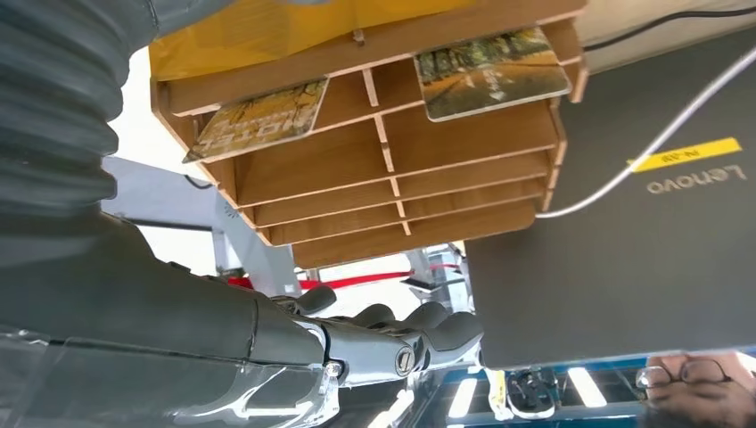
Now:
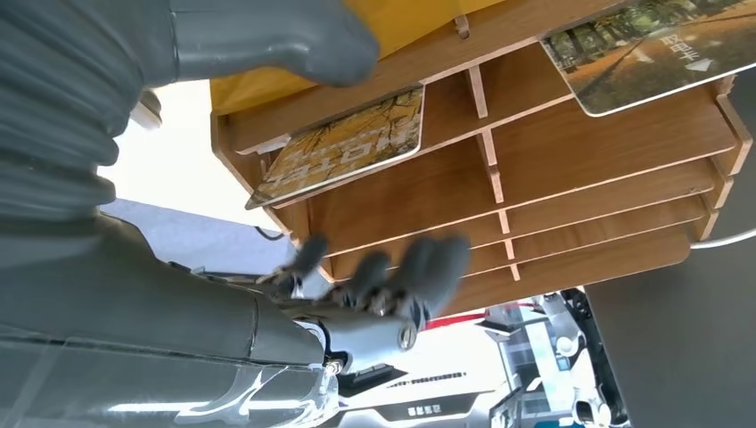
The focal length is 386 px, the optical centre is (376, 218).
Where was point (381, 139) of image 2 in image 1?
[287, 121]
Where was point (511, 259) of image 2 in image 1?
[402, 217]
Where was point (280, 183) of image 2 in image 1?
[210, 146]
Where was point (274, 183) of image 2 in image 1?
[205, 146]
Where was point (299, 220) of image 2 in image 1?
[226, 174]
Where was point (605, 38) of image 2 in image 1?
[453, 64]
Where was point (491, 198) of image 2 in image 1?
[384, 167]
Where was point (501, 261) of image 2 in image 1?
[394, 218]
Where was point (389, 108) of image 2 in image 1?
[299, 94]
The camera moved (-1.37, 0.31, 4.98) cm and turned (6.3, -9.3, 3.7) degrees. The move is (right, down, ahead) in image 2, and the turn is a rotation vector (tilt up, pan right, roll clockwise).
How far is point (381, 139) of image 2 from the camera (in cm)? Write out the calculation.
In image 1: (287, 121)
Lens distortion: small
Corrected for the turn = (287, 121) rotated by (-6.3, 9.3, -3.7) degrees = (348, 171)
Disparity in x = 348 - 381 = -33 px
Pixels from centre = 348 - 376 = -28 px
Depth = (focal length * move right - pixels from centre * move ahead) / disparity = (386 * (-1.37) - (-28) * 4.98) / (-33) = (-528.82 - (-139.44)) / (-33) = -389.38 / (-33) = 11.8 cm
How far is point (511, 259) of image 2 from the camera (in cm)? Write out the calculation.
In image 1: (402, 217)
Lens distortion: small
Corrected for the turn = (402, 217) rotated by (-6.3, 9.3, -3.7) degrees = (468, 256)
Disparity in x = 468 - 511 = -43 px
Pixels from centre = 468 - 376 = 92 px
Depth = (focal length * move right - pixels from centre * move ahead) / disparity = (386 * (-1.37) - 92 * 4.98) / (-43) = (-528.82 - 458.16) / (-43) = -986.98 / (-43) = 23.0 cm
